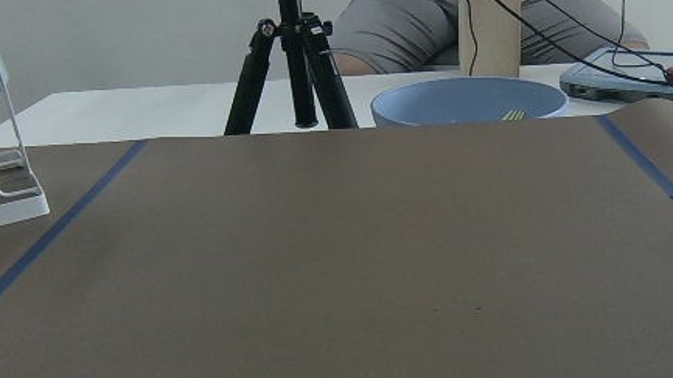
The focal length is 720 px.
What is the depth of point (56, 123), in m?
1.092
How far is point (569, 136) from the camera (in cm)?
59.2
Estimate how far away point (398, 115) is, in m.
0.761
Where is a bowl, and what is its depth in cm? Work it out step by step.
Location: (459, 100)
Endpoints: (371, 106), (563, 92)
Span in the image = √((563 - 371)² + (106 - 92)²) = 193 px
Real span ≈ 19.6 cm
Depth = focal length × real span / span in the image = 720 × 19.6 / 193 = 73.1 cm
